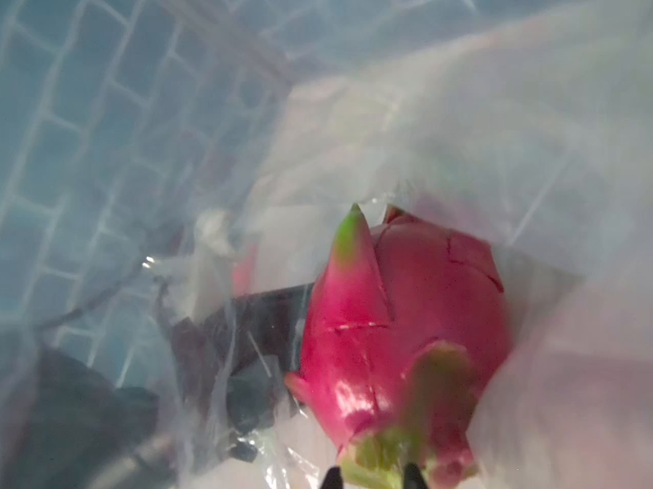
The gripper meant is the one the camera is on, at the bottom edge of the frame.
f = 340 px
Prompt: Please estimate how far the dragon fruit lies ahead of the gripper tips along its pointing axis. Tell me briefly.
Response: About 0.021 meters along the axis.

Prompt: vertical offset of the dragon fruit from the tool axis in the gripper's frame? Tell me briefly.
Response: I'd say 0.007 meters up.

